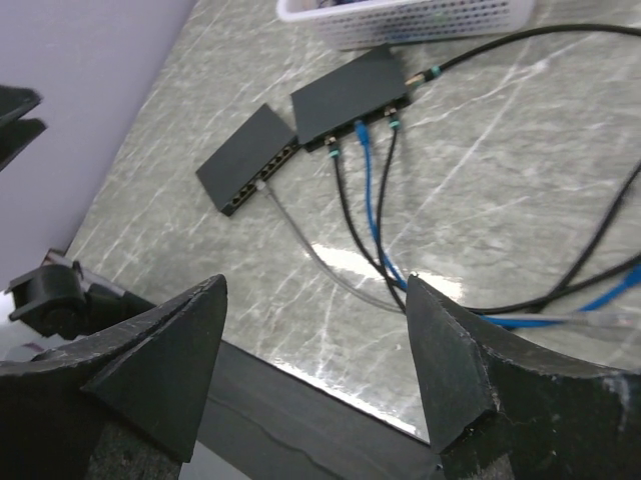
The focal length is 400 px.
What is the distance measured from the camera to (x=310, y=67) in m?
0.627

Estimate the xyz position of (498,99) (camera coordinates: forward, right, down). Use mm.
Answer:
(462, 201, -164)

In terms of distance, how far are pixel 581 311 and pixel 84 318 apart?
0.589m

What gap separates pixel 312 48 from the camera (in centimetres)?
64.1

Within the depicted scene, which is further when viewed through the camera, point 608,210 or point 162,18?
point 162,18

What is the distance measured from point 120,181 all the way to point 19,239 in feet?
0.712

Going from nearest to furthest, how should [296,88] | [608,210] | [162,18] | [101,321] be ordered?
[608,210] → [101,321] → [296,88] → [162,18]

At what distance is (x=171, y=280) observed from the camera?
1.976 feet

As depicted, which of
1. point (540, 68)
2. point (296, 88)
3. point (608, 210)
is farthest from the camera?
point (296, 88)

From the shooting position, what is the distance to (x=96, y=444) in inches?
2.73

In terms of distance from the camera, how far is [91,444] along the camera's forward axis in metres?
0.068

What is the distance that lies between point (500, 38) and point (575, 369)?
0.534 m

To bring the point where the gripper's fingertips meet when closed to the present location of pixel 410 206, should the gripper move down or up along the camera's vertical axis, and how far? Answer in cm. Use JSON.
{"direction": "up", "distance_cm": 5.6}

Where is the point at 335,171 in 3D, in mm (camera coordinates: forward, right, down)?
(532, 10, -90)

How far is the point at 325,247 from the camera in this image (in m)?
0.499

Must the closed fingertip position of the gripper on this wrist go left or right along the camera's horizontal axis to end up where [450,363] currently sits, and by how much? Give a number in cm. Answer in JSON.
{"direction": "right", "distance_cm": 3.4}

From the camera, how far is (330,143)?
53.6cm

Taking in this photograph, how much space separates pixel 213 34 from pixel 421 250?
2.124ft

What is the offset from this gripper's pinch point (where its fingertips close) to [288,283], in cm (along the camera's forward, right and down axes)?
(35.5, -4.4, 4.0)

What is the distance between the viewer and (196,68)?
0.778 metres

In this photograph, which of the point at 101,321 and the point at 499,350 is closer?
the point at 499,350

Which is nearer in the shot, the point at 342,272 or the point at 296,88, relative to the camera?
the point at 342,272

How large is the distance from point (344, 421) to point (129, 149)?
0.671m

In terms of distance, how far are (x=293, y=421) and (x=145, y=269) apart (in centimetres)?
36.4

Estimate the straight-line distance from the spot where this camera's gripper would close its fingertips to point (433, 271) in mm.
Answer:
302

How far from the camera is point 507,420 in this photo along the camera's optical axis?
0.208 feet

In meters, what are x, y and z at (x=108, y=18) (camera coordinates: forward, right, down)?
(0.785, -0.442, -0.443)
